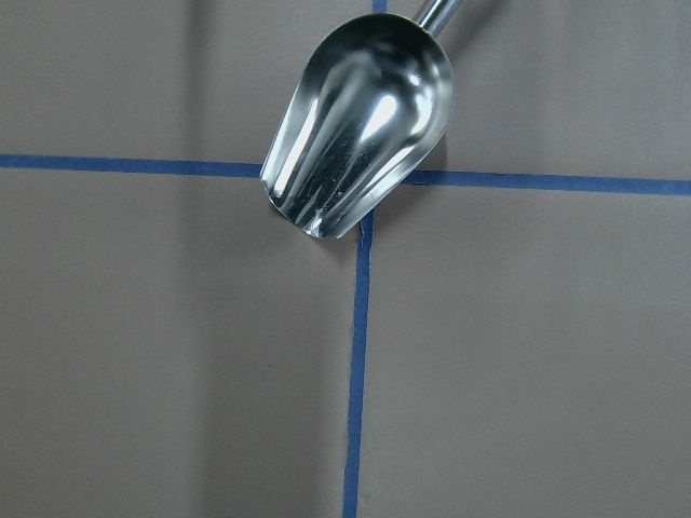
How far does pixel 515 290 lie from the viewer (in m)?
0.340

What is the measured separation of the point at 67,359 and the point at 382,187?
26.4 cm

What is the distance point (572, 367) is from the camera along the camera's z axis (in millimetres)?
336

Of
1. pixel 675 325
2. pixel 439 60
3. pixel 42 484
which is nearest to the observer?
pixel 439 60

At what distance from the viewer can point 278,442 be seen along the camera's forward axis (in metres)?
0.355

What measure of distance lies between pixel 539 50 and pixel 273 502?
36.4 cm

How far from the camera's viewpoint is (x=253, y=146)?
0.357 m

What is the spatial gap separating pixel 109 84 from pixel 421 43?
22.9 centimetres

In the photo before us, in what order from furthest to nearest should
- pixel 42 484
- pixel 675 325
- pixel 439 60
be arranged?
pixel 42 484 > pixel 675 325 > pixel 439 60

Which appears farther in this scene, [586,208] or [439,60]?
[586,208]

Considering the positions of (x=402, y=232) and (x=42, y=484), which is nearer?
(x=402, y=232)

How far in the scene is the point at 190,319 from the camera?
1.183 ft

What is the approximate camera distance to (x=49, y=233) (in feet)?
1.215

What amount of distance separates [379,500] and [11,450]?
0.907 ft

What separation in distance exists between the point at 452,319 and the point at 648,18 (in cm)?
24.0

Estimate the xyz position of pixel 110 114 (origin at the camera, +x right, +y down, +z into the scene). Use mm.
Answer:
(-173, -105, 366)

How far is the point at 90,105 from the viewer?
36.8 centimetres

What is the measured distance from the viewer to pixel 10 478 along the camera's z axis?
0.372 metres

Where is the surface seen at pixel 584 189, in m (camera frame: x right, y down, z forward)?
(0.160, -0.046, 0.335)

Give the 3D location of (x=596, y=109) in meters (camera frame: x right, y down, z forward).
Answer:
(0.167, -0.099, 0.335)

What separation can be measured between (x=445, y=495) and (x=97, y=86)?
1.262ft

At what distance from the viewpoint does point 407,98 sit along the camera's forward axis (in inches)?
12.58

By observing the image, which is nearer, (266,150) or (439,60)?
(439,60)
